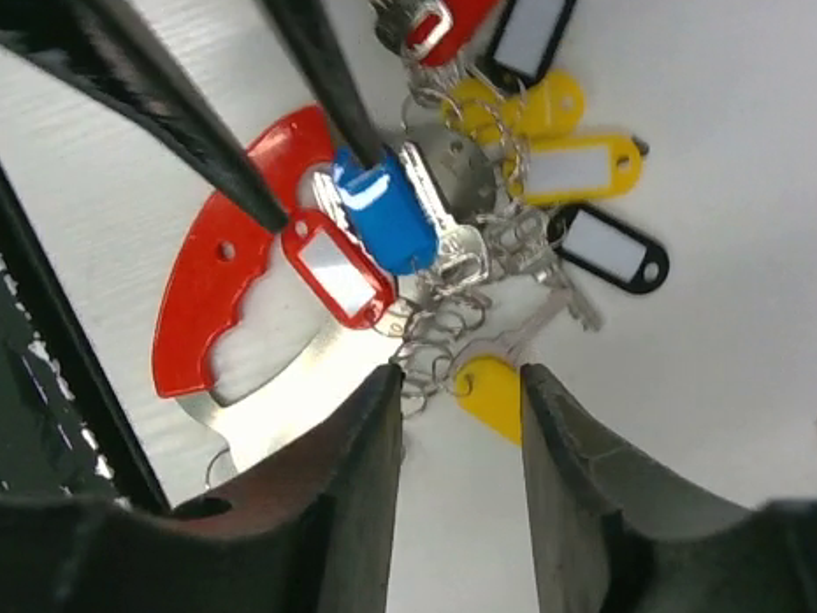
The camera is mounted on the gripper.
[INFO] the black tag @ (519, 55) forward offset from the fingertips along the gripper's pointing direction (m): 0.126
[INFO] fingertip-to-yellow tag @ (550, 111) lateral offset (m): 0.030 right
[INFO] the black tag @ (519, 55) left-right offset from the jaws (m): 0.018 right
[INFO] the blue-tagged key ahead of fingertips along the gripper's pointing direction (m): 0.087
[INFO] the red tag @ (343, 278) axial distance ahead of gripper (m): 0.077
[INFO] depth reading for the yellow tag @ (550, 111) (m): 0.235
